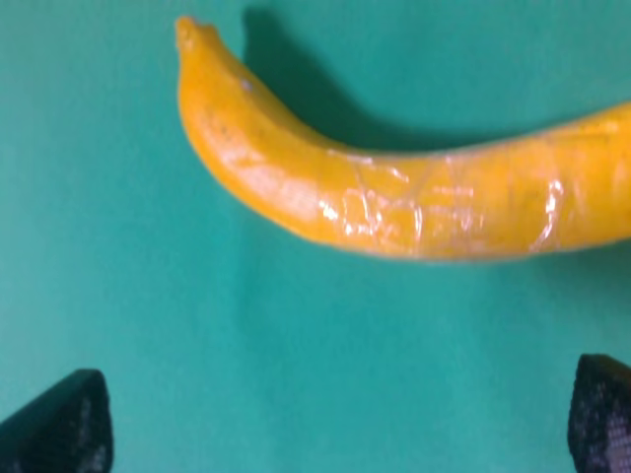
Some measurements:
Quick one: depth of pixel [605, 138]? Answer: 139 millimetres.
Which lies at the greater depth: pixel [170, 372] or pixel [386, 33]? Answer: Pixel [170, 372].
Depth to pixel [381, 46], please. Answer: 188 millimetres.
How far is pixel [526, 302] from me, looking through this camera? Answer: 180 millimetres.
Depth reading at pixel [155, 422]? Answer: 257 millimetres.
Is pixel [99, 78] at less than 120 millimetres from the camera? True or false? Answer: False.
Measure the straight-line distance from pixel [170, 372] to pixel [381, 46]. Answer: 153 millimetres.
